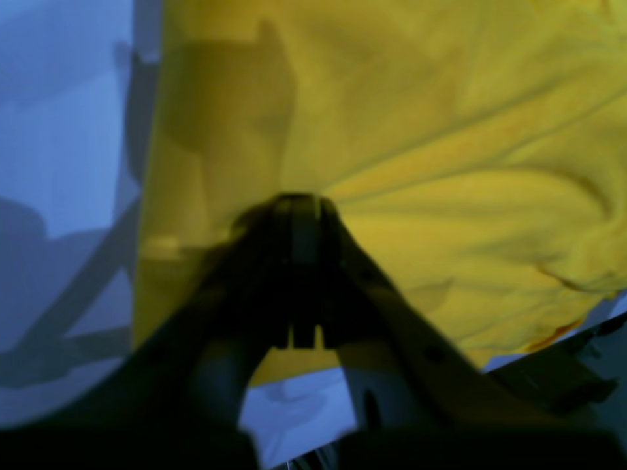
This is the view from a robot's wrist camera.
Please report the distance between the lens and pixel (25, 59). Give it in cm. The depth is 7.4 cm.
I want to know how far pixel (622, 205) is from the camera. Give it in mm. About 225 mm.
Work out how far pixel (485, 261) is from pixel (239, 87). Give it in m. That's roughly 0.152 m.
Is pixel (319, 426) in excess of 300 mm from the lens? no
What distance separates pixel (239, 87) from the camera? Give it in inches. Around 3.4 in.
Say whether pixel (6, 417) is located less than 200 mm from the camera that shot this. yes
